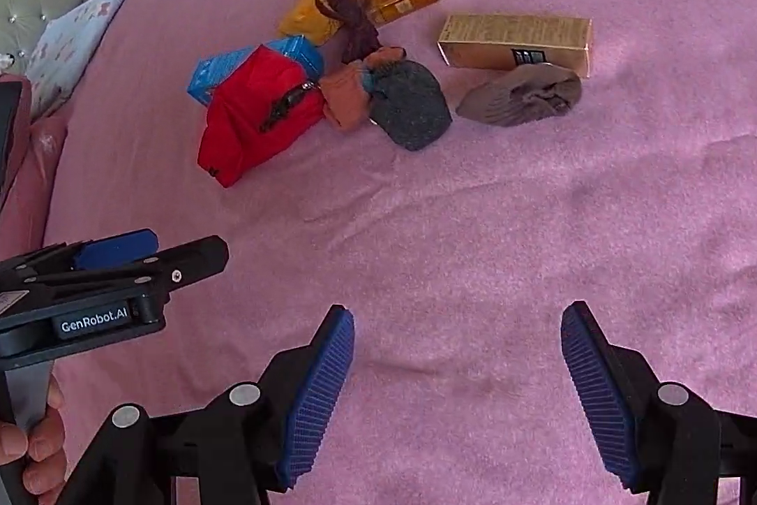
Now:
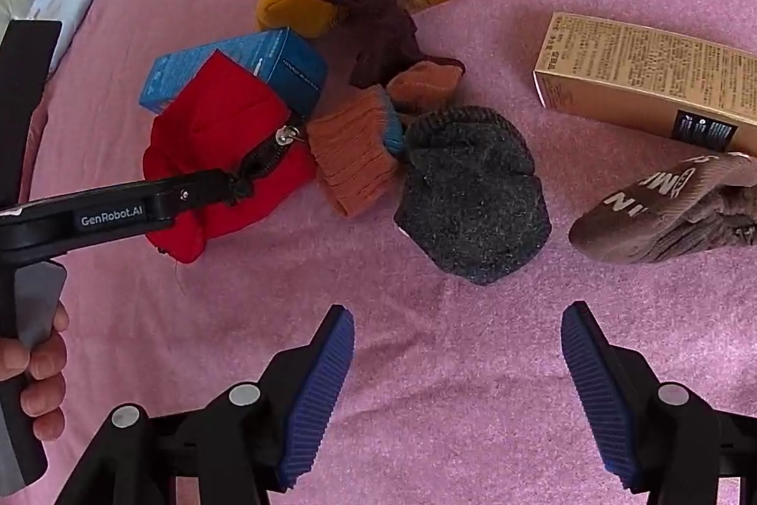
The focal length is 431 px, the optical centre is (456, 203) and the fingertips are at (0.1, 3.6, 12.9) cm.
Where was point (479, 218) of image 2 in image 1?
[411, 110]
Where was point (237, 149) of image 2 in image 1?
[277, 94]
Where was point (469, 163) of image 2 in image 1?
[404, 80]
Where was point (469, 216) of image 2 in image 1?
[406, 109]
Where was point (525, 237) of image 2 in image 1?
[437, 122]
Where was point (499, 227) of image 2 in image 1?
[422, 116]
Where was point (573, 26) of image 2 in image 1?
[459, 18]
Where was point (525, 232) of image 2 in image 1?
[437, 120]
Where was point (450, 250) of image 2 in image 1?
[397, 127]
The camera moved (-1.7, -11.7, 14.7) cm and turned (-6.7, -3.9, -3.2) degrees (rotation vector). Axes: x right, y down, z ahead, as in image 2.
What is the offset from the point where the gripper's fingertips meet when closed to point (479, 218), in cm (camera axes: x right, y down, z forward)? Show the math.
Match in image 1: (411, 110)
Lens distortion: small
Corrected for the turn = (411, 110) rotated by (6.7, 3.9, 3.2) degrees = (446, 55)
Parallax in y = 55 - 218 = -163 px
Pixels from centre = 55 - 203 = -148 px
Depth = (focal length × move down - pixels from centre × move ahead) / parallax = (431 × (-11.7) - (-148) × 14.7) / (-163) = (-5042.7 - (-2175.6)) / (-163) = -2867.1 / (-163) = 17.6 cm
Right of the camera = (x - centre x) × depth / focal length = (479 - 456) × 17.6 / 431 = 0.9 cm
Down from the camera = (y - centre y) × depth / focal length = (218 - 203) × 17.6 / 431 = 0.6 cm
Offset = (right, down, depth) - fingertips = (0.9, 0.6, 17.6) - (0.1, 3.6, 12.9) = (0.8, -3.0, 4.7) cm
Would closing now pinch that exact spot? no
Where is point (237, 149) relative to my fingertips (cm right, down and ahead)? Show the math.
Match in image 1: (277, 94)
Lens distortion: too large to triangulate
Depth ≈ 19.1 cm
Right of the camera ≈ -10.8 cm
Down from the camera ≈ -2.7 cm
Offset = (right, down, depth) - fingertips = (-10.8, -2.7, 19.1) - (0.1, 3.6, 12.9) = (-10.9, -6.3, 6.2) cm
Would closing now pinch that exact spot? no
